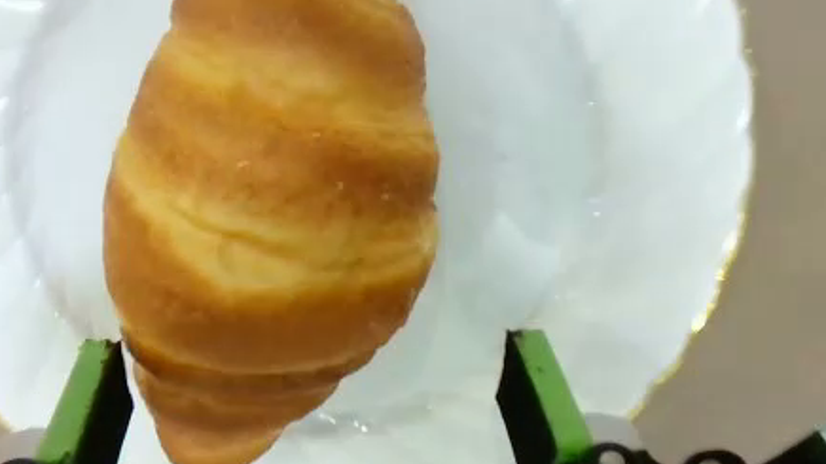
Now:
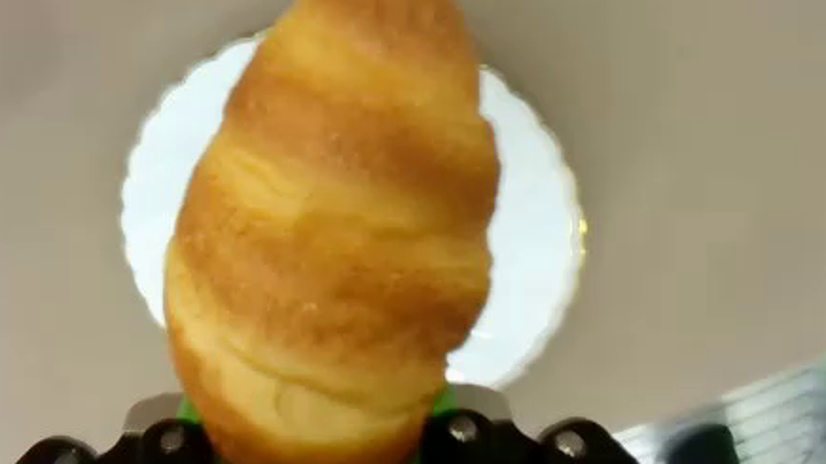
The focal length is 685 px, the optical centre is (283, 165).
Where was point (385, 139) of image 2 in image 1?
moved
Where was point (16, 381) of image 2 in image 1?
out of view
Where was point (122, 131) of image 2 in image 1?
out of view
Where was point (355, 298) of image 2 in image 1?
moved
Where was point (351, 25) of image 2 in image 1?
moved
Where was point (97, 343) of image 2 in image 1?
out of view
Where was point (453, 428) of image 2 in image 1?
on the gripper
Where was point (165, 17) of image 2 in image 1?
out of view
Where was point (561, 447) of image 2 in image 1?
on the gripper
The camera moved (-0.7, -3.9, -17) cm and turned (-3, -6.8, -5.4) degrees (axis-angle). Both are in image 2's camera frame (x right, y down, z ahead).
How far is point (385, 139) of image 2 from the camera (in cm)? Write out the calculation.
In image 1: it moved, so can't triangulate
Depth by eye ≈ 9.2 cm
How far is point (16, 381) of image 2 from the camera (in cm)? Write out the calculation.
In image 1: out of view, so can't triangulate
Depth by eye ≈ 43.7 cm
